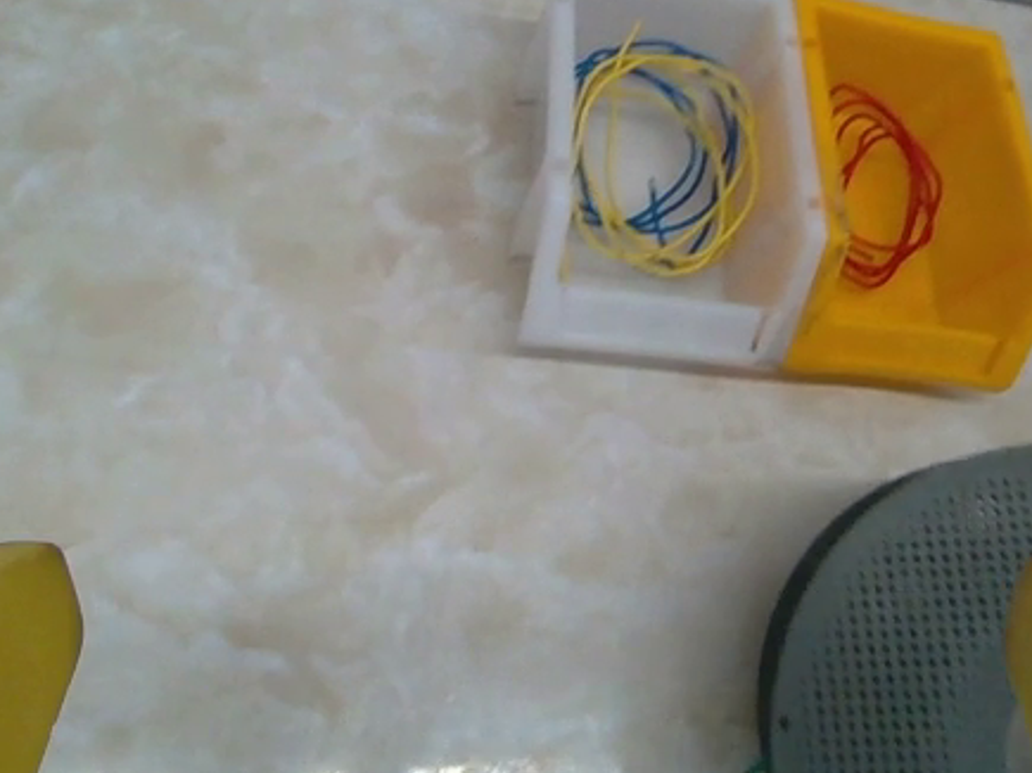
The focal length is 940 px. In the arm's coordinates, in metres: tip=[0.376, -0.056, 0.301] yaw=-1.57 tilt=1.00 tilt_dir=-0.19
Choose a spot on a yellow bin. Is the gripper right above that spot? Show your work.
Yellow bin: at (959, 318)
Where the gripper would land: (318, 727)
Error right in the picture ≈ 0.295 m
Error up in the picture ≈ 0.190 m
Picture right, in the arm's axes = (cos(yaw), sin(yaw)) = (cos(-1.57), sin(-1.57)) = (0.001, -1.000)
Picture up, in the arm's axes = (-sin(yaw), cos(yaw)) = (1.000, 0.001)
Move = error right * picture right + error up * picture up = 0.295 * (0.001, -1.000) + 0.190 * (1.000, 0.001) = (0.190, -0.295) m
New position = tip + move = (0.376, -0.056) + (0.190, -0.295) = (0.566, -0.351) m
Length of the move = sqrt(0.190^2 + (-0.295)^2) = 0.351 m
Lined up (within 0.02 m)? 0.351 >= 0.02, so no
